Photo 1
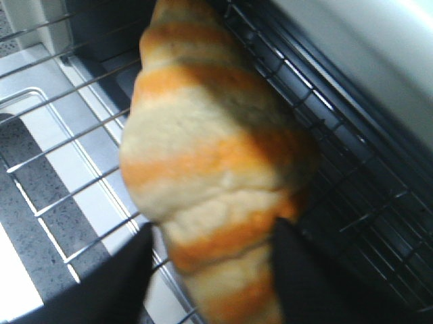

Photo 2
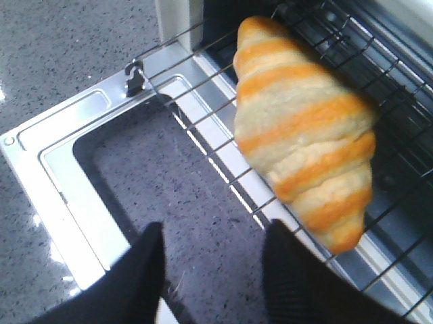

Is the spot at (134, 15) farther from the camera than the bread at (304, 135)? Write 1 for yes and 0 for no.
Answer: 1
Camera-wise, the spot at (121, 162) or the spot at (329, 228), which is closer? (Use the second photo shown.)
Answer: The spot at (329, 228) is nearer.
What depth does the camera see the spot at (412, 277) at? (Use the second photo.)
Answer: About 0.217 meters.
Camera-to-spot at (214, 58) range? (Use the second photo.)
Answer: That's 0.269 meters.
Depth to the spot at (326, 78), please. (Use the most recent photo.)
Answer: 0.179 meters.
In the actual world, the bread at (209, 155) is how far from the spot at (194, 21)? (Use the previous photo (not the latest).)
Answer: It comes to 0.063 meters.
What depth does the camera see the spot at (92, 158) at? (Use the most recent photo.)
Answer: 0.259 meters.
